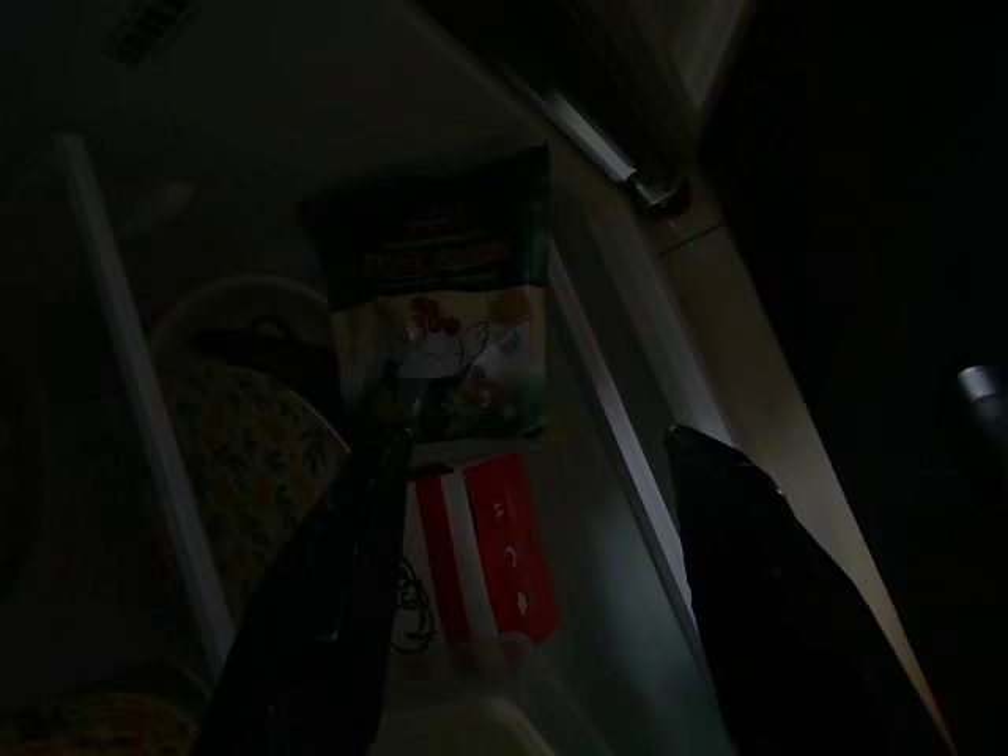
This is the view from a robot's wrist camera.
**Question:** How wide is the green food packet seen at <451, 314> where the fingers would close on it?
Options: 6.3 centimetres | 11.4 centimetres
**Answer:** 11.4 centimetres

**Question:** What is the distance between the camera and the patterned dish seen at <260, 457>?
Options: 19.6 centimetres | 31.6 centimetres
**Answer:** 31.6 centimetres

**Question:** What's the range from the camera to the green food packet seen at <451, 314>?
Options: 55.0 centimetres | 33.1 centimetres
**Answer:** 33.1 centimetres

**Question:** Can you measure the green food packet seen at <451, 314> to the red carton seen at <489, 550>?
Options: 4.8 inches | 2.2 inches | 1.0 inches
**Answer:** 4.8 inches

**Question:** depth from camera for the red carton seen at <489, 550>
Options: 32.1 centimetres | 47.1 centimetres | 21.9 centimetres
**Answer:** 32.1 centimetres

